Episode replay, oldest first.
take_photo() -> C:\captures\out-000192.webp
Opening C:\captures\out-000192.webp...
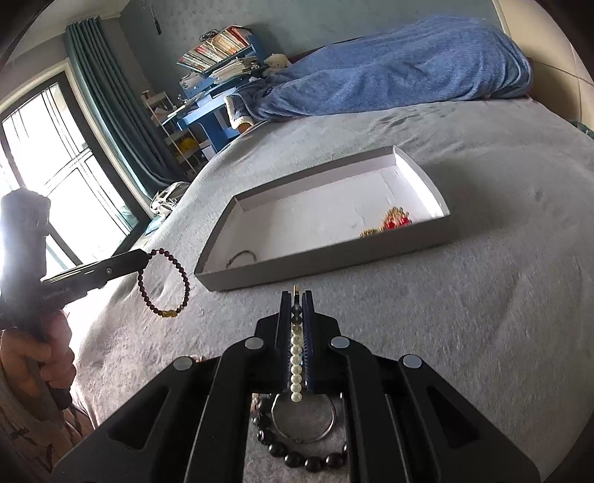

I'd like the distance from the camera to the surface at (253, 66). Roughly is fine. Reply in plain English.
The scene depth at the surface at (253, 66) is 113 cm.
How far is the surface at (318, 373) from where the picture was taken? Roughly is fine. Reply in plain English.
Seen from the camera, the surface at (318, 373) lies at a depth of 7 cm.
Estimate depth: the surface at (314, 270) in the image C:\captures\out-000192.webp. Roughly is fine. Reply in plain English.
The surface at (314, 270) in the image C:\captures\out-000192.webp has a depth from the camera of 23 cm.
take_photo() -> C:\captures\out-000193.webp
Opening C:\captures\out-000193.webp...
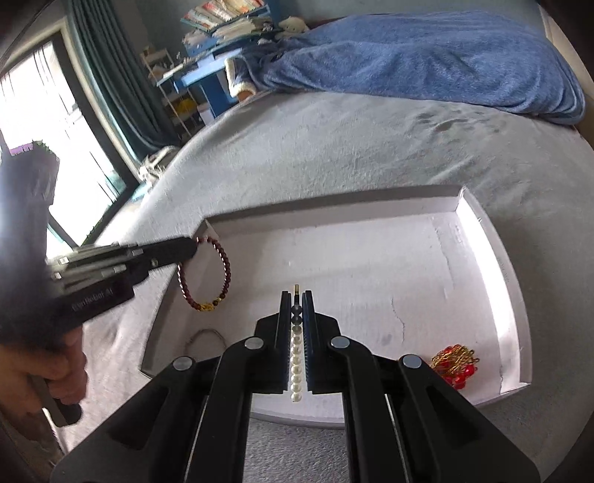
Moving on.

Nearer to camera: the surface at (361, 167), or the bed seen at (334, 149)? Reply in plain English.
Of the surface at (361, 167) and the bed seen at (334, 149), the camera is closer to the surface at (361, 167).
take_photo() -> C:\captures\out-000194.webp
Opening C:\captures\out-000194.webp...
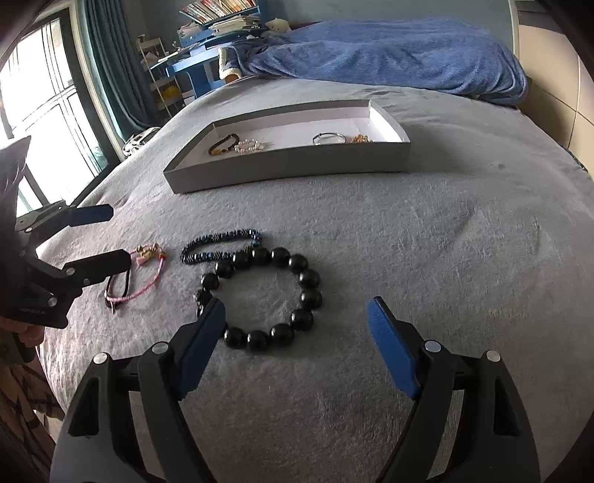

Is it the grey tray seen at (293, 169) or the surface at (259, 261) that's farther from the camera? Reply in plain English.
Comparing how far the grey tray seen at (293, 169) and the surface at (259, 261) are from the camera, the farther is the grey tray seen at (293, 169).
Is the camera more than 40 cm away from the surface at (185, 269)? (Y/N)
N.
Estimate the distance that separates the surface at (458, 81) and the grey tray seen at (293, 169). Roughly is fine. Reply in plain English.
The vector from the surface at (458, 81) to the grey tray seen at (293, 169) has a length of 83 cm.
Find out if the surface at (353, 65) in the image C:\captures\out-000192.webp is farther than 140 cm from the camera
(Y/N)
N.
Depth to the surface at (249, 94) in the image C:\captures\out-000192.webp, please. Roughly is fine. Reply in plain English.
The picture puts the surface at (249, 94) in the image C:\captures\out-000192.webp at a depth of 92 cm.
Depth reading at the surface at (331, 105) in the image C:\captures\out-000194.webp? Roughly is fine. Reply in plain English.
The camera is separated from the surface at (331, 105) in the image C:\captures\out-000194.webp by 34 cm.
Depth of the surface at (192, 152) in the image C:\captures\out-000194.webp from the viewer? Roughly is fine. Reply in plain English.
From where the picture was taken, the surface at (192, 152) in the image C:\captures\out-000194.webp is about 31 cm away.
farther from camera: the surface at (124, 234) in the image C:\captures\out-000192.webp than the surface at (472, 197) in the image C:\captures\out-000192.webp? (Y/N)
Y.
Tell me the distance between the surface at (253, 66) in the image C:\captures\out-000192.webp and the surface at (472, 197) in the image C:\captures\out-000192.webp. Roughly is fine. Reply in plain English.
Straight-line distance, the surface at (253, 66) in the image C:\captures\out-000192.webp to the surface at (472, 197) in the image C:\captures\out-000192.webp: 149 cm.
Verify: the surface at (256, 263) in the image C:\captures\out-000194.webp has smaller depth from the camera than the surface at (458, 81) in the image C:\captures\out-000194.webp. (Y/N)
Y.
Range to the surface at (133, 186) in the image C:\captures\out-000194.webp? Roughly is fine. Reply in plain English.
Looking through the camera, the surface at (133, 186) in the image C:\captures\out-000194.webp is about 33 cm away.
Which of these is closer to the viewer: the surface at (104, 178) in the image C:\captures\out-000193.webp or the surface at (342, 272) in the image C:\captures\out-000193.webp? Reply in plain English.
In the comparison between the surface at (104, 178) in the image C:\captures\out-000193.webp and the surface at (342, 272) in the image C:\captures\out-000193.webp, the closer to the camera is the surface at (342, 272) in the image C:\captures\out-000193.webp.
